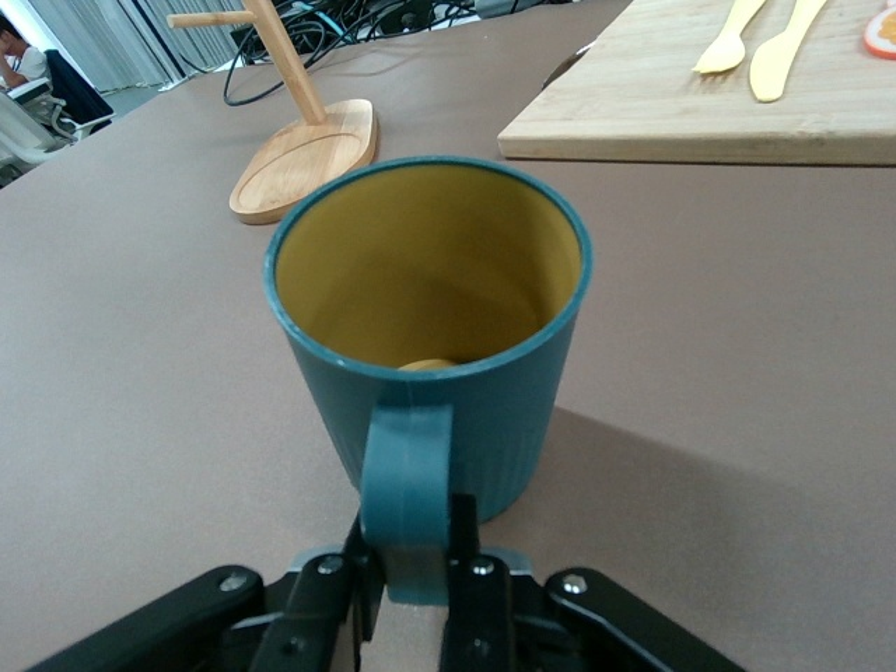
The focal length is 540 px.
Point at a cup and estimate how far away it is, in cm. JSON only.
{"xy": [427, 279], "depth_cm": 19.5}
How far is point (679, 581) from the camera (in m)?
0.156
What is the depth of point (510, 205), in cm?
16.5
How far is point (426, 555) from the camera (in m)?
0.120
